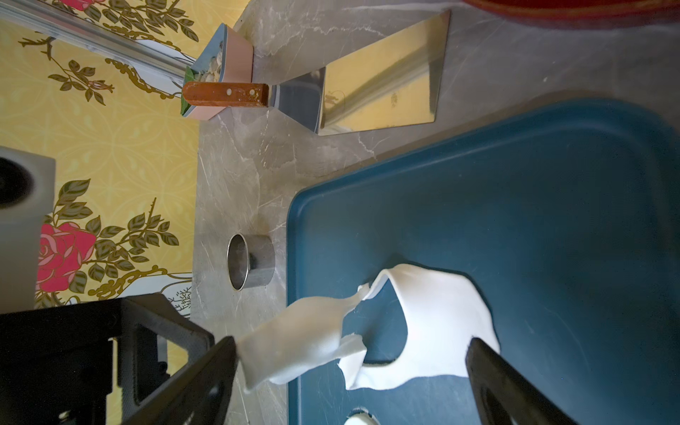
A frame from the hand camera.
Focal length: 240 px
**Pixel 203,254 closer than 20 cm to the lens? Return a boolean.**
false

